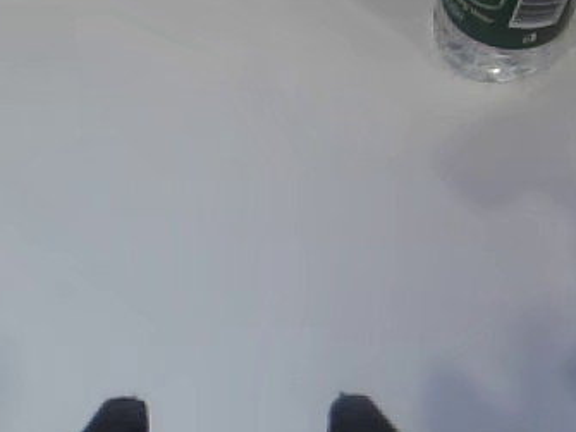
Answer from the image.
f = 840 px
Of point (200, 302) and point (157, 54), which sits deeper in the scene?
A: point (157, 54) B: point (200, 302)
A
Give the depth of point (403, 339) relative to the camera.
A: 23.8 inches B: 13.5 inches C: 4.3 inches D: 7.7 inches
B
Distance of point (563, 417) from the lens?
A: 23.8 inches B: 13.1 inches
B
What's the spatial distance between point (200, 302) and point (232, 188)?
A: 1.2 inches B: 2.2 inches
B
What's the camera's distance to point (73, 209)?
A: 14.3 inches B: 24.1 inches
A
